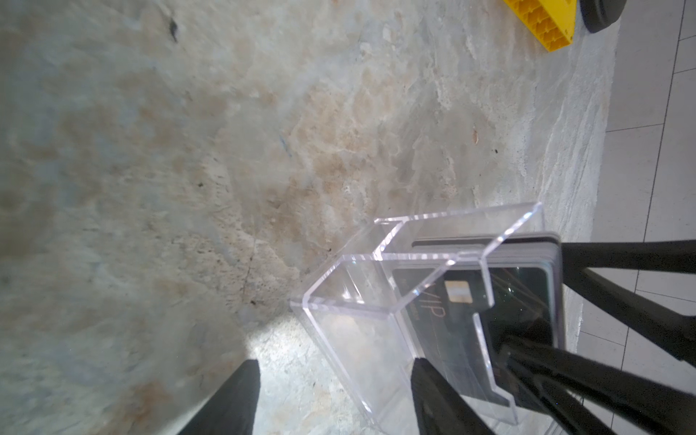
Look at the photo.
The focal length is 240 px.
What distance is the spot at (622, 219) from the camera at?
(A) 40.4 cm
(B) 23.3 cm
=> (A)
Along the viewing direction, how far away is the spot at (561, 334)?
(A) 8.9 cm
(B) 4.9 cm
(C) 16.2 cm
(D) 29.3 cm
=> (A)
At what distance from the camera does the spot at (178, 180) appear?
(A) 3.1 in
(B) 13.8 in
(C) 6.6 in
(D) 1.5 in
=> (A)
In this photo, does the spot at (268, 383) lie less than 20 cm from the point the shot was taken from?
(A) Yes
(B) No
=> (A)
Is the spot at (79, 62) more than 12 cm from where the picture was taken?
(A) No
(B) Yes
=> (A)
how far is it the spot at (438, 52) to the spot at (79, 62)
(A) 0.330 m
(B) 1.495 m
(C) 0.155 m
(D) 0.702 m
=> (C)
